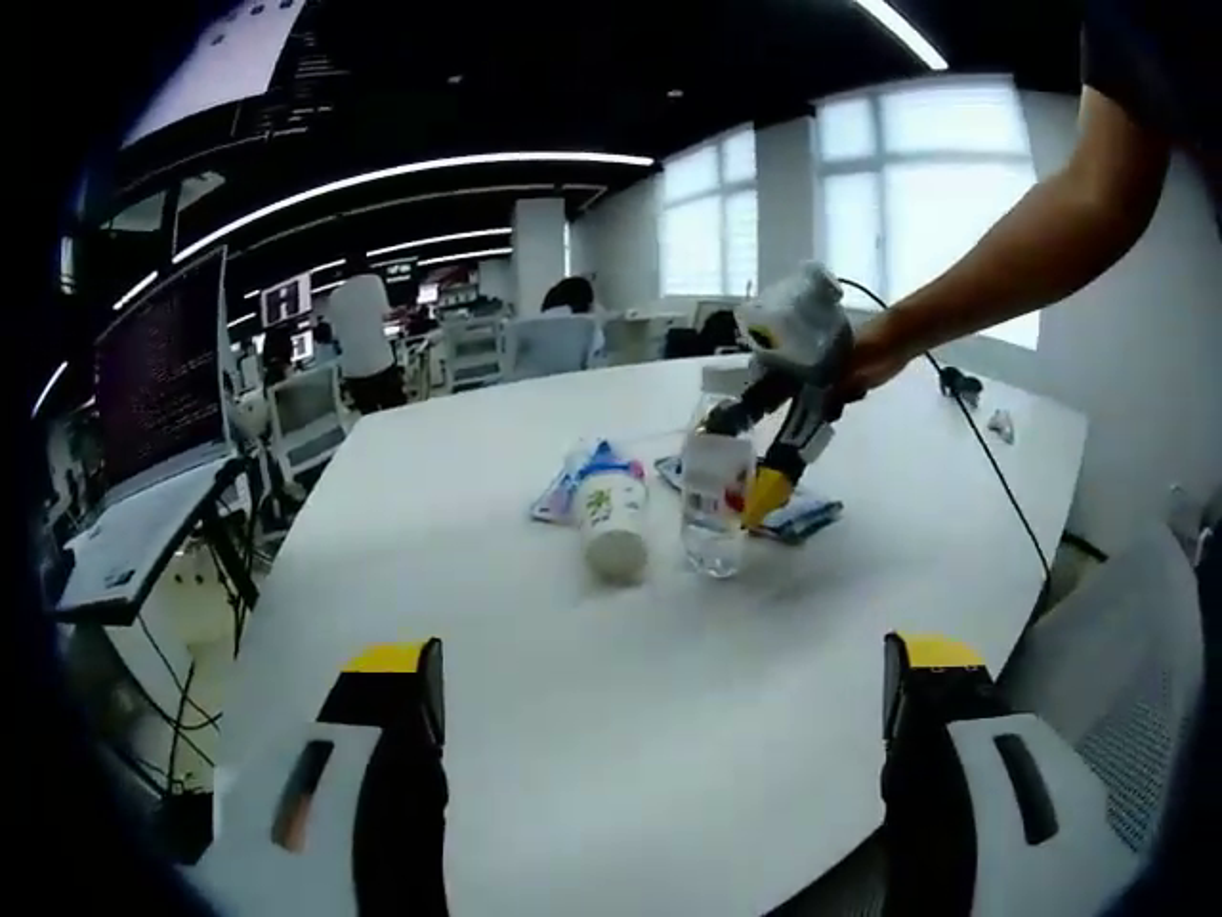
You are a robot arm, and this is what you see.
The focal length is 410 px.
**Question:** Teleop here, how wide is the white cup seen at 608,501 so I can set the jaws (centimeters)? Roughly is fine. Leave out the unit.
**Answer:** 6

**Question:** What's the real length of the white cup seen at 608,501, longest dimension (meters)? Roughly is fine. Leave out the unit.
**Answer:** 0.10

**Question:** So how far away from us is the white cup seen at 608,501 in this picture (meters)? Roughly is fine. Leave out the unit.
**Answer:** 0.35

